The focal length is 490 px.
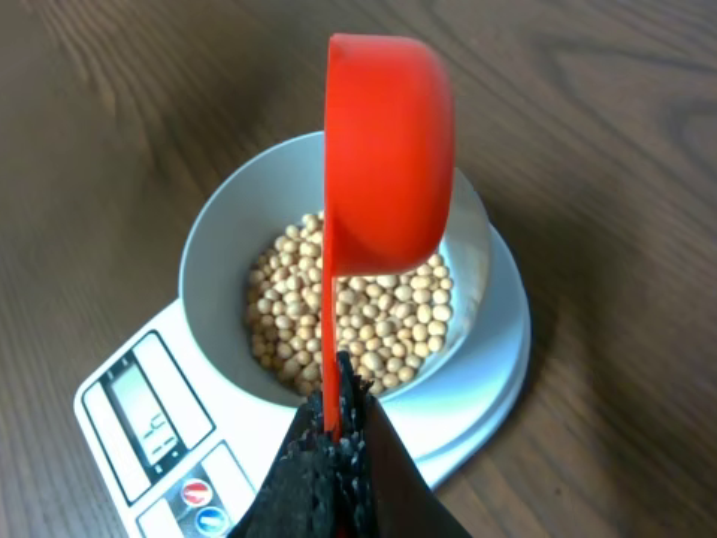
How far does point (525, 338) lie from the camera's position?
20.9 cm

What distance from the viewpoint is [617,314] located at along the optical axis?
23.8cm

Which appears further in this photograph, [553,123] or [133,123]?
[133,123]

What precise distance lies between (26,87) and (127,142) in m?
0.151

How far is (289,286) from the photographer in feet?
0.698

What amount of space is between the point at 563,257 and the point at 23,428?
0.309 metres

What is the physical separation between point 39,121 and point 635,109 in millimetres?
437

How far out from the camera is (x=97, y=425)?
23.7cm

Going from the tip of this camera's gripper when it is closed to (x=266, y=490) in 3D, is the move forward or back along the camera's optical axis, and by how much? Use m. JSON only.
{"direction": "back", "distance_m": 0.028}

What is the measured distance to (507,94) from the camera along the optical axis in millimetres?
311

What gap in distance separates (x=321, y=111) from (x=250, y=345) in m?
0.189

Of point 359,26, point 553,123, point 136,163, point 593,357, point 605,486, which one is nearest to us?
point 605,486

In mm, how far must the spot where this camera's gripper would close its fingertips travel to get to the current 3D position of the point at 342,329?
112

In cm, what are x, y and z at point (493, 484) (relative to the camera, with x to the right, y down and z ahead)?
(5.8, 9.3, 21.3)

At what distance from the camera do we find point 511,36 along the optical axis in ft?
1.096

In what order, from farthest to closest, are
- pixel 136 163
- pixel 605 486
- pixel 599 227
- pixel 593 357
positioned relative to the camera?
1. pixel 136 163
2. pixel 599 227
3. pixel 593 357
4. pixel 605 486

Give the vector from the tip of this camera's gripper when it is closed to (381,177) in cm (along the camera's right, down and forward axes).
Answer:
(1.2, -5.6, 1.8)

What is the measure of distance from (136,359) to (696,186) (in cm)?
30.6

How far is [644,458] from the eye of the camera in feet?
0.688

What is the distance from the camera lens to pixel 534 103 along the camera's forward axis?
0.304m

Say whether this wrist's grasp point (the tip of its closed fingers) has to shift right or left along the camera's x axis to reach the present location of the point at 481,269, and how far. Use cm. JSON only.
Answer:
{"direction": "right", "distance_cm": 5.0}

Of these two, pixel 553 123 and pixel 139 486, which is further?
pixel 553 123

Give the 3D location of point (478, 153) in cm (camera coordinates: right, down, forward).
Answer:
(7.1, -6.9, 29.4)

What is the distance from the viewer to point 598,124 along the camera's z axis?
29.0cm

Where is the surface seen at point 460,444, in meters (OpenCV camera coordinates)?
(0.041, 0.071, 0.200)

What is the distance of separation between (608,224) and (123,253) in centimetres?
28.6

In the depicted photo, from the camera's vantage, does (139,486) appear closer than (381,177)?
No
